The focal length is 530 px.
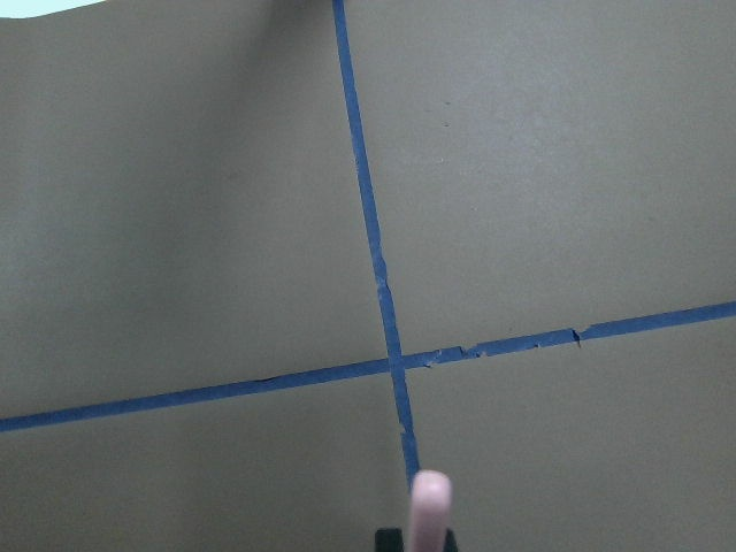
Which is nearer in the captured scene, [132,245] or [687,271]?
[687,271]

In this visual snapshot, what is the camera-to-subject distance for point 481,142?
16.76 inches

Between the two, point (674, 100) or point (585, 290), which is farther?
point (674, 100)

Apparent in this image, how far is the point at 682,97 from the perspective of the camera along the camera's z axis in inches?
16.40

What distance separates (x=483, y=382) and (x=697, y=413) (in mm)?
138

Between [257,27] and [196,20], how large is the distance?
6.2 cm

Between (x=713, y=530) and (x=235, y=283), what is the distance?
361mm

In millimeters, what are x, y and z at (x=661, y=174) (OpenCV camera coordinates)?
(220, -75, 399)

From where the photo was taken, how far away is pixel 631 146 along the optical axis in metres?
0.409

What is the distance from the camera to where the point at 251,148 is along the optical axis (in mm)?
450

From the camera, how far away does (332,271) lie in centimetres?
40.7

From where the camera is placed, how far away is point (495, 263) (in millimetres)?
393

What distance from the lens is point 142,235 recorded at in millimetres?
437

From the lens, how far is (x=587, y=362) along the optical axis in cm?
36.4

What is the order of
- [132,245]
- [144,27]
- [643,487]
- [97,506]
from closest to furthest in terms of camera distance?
[643,487] → [97,506] → [132,245] → [144,27]

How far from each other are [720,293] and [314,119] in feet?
1.099

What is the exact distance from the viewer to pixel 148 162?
1.505 feet

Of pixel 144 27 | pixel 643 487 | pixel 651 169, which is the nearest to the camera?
pixel 643 487

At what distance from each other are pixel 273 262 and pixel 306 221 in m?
0.042

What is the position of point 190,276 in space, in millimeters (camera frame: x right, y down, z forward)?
(-142, 2, 421)

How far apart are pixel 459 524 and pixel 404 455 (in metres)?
0.055

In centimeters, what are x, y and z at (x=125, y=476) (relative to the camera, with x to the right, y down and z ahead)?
(-17.3, 14.4, 37.8)

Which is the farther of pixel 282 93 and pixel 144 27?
pixel 144 27
